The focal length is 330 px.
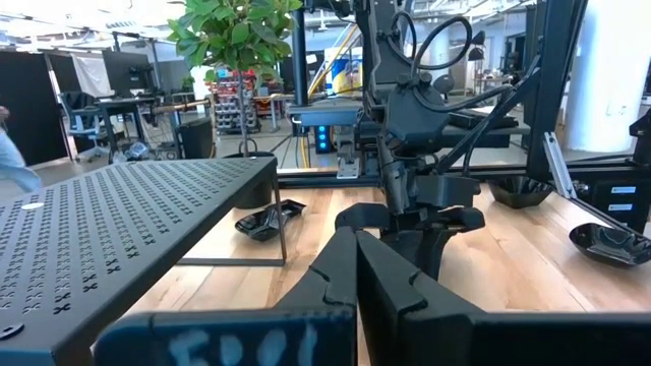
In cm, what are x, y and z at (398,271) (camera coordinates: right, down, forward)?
(1.6, 2.0, 7.5)

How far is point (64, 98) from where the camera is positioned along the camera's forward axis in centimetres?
334.1

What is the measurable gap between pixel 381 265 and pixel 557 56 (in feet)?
2.53

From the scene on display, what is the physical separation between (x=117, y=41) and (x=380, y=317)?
454.7 cm

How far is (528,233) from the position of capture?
50.2 cm

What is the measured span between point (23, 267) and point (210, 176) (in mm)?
183

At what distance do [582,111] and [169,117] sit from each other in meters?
4.42

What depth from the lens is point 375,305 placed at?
7.8 centimetres

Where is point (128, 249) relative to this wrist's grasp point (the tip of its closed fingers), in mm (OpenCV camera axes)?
(-133, 20, 91)

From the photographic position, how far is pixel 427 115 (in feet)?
1.08

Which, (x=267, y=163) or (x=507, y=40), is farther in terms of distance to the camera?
(x=507, y=40)

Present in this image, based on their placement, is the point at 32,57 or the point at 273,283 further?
the point at 32,57

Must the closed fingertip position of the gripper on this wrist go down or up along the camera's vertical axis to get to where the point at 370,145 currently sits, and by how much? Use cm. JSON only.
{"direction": "up", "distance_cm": 11.0}

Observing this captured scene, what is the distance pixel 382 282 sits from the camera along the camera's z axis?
7.2cm

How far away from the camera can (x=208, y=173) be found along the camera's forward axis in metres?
0.36

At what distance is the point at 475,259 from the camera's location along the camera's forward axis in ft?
1.46

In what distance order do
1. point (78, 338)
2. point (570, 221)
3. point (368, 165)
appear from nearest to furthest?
point (78, 338) < point (570, 221) < point (368, 165)

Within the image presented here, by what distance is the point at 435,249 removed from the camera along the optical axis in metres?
0.33

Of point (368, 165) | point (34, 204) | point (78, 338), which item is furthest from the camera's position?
point (368, 165)

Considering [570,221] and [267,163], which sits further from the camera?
[570,221]

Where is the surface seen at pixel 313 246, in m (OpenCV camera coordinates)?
(-0.022, 0.092, 0.501)

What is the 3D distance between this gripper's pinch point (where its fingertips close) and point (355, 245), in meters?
0.02

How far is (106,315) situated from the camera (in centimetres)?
14.9

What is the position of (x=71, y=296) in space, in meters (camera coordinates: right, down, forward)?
(-0.124, 0.053, 0.157)

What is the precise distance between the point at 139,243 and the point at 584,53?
446.0 cm

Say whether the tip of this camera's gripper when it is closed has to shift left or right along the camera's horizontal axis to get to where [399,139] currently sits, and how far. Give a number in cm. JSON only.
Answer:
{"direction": "right", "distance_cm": 6.2}

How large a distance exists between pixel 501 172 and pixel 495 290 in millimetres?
438
